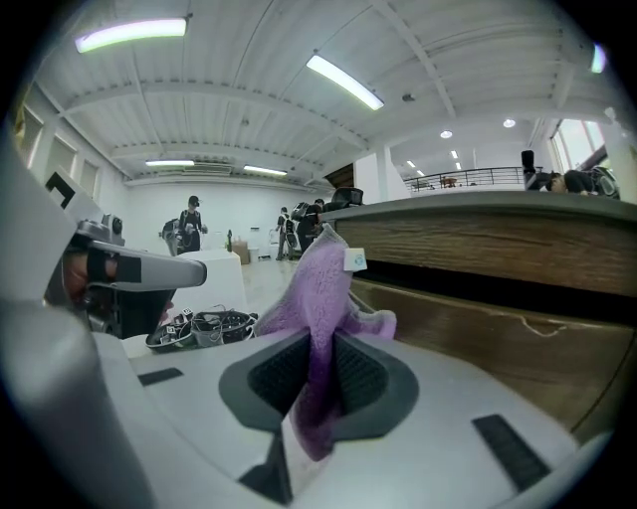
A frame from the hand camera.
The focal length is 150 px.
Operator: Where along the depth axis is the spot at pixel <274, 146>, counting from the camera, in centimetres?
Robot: Maybe 305.0 cm.
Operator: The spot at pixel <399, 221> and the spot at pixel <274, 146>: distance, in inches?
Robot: Best guess: 159.5 in.
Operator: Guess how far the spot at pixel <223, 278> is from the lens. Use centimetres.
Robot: Roughly 119.0 cm.
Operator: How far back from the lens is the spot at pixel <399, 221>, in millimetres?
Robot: Roughly 145 mm.
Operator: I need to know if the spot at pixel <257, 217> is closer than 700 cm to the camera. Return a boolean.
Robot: True
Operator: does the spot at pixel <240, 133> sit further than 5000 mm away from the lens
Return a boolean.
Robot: False
